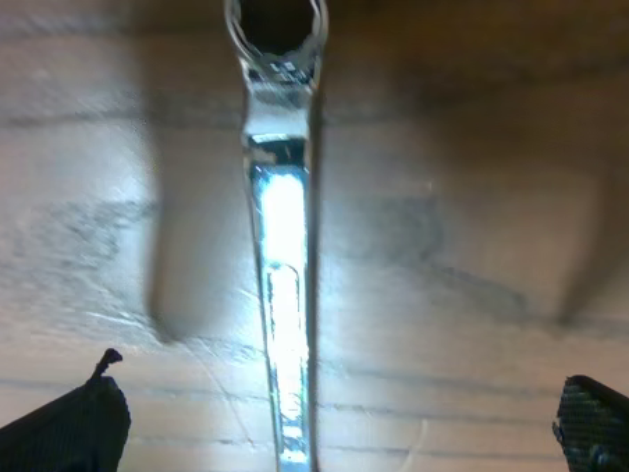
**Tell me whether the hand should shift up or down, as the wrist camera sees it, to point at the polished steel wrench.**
For the fingers to point right at the polished steel wrench, the wrist-cam view says move up.

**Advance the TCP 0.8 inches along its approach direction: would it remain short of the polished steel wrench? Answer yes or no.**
no

